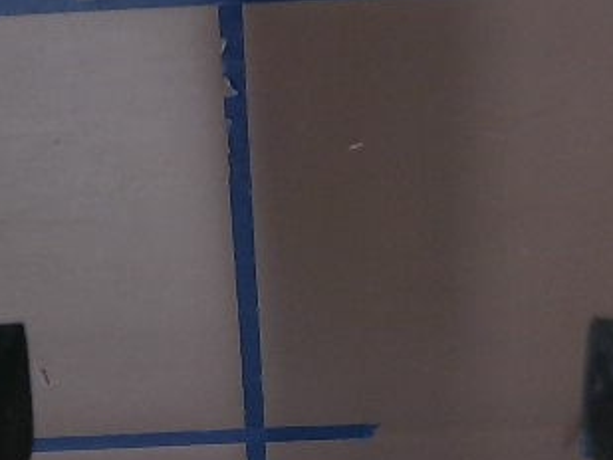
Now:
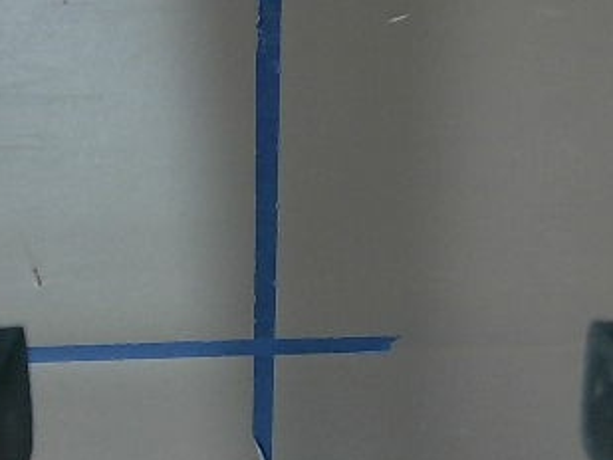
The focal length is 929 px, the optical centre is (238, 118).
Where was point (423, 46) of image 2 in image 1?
[379, 170]
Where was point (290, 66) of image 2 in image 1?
[260, 191]
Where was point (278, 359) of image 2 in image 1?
[269, 447]
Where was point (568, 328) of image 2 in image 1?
[537, 415]
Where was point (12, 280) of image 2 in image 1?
hidden
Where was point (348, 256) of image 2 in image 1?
[325, 354]
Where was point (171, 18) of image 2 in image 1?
[151, 153]
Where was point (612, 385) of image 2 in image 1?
on the gripper
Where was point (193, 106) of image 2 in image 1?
[175, 227]
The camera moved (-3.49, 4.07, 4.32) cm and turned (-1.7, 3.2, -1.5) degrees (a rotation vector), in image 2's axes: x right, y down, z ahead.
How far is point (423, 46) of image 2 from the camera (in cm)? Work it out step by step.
Match in image 1: (379, 170)
Lens distortion: small
Corrected for the turn = (379, 170) rotated by (1.7, -3.2, 1.5) degrees = (325, 145)
Disparity in y = 145 - 46 = 99 px
Pixels from centre = 145 - 118 = 27 px
Depth = (focal length × move down - pixels from centre × move ahead) / disparity = (929 × 4.07 - 27 × 4.32) / 99 = (3781.03 - 116.64) / 99 = 3664.39 / 99 = 37.0 cm
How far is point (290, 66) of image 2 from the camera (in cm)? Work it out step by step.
Match in image 1: (260, 191)
Lens distortion: small
Corrected for the turn = (260, 191) rotated by (1.7, -3.2, 1.5) degrees = (207, 163)
Disparity in y = 163 - 66 = 97 px
Pixels from centre = 163 - 118 = 45 px
Depth = (focal length × move down - pixels from centre × move ahead) / disparity = (929 × 4.07 - 45 × 4.32) / 97 = (3781.03 - 194.4) / 97 = 3586.63 / 97 = 37.0 cm
